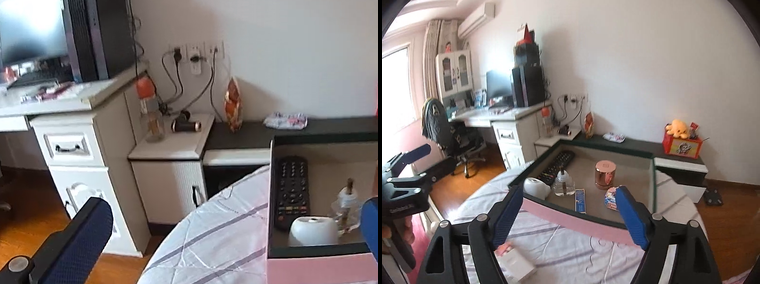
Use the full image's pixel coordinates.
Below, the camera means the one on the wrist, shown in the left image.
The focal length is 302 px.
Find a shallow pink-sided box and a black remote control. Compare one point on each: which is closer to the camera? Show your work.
Shallow pink-sided box: pixel (320, 268), depth ≈ 25.2 cm
Black remote control: pixel (291, 192), depth ≈ 38.9 cm
Depths: 25.2 < 38.9
Answer: shallow pink-sided box
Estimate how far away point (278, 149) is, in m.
0.465
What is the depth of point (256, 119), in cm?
145.5
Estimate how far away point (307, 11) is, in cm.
125.7
